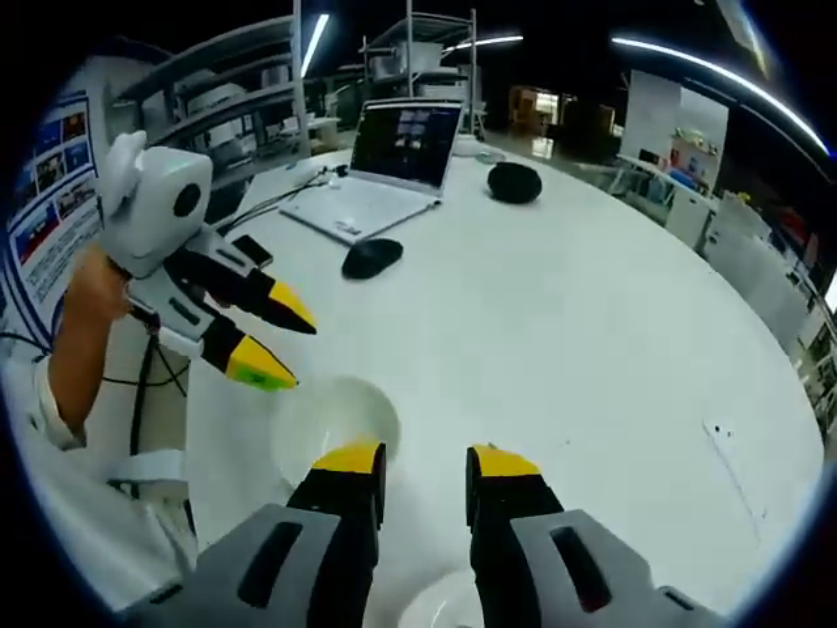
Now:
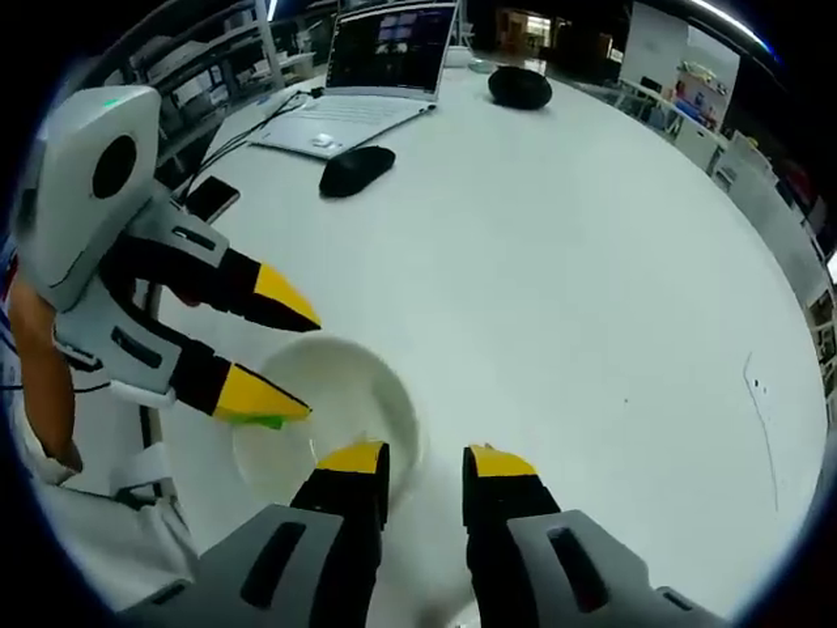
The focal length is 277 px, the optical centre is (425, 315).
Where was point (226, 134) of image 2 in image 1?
[258, 194]
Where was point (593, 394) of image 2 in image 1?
[541, 436]
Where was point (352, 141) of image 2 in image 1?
[370, 229]
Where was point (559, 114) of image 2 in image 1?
[548, 205]
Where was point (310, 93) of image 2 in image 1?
[336, 170]
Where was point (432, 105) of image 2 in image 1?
[437, 200]
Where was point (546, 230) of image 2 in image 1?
[515, 314]
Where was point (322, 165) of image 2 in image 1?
[345, 249]
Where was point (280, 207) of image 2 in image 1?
[309, 278]
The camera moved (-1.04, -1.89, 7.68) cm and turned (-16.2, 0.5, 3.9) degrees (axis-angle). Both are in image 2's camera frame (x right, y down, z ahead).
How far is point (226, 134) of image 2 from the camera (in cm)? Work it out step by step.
Same point in image 1: (258, 194)
Lens distortion: too large to triangulate
Depth ~ 54.0 cm
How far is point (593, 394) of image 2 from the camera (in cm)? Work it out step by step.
Same point in image 1: (541, 436)
Lens distortion: too large to triangulate
Depth ~ 16.5 cm
